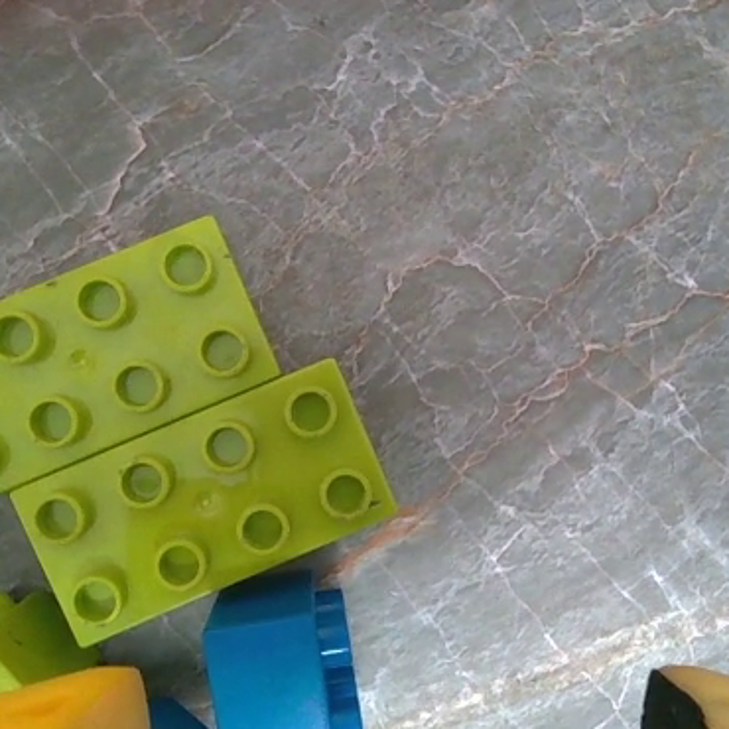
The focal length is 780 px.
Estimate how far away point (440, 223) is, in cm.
16.0
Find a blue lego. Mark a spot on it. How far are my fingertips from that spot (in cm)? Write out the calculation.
Where the fingertips would meet: at (384, 710), depth ≈ 9.4 cm
Blue lego: at (276, 633), depth ≈ 13.1 cm
Ahead = object depth - fingertip depth = 13.1 - 9.4 = 3.7 cm
Right of the fingertips ≈ -1.8 cm
Down from the fingertips ≈ 0.1 cm
Total distance = √(ahead² + right² + down²) = √(3.7² + (-1.8)² + 0.1²) = 4.1 cm
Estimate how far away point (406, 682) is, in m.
0.165
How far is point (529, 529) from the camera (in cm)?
16.5
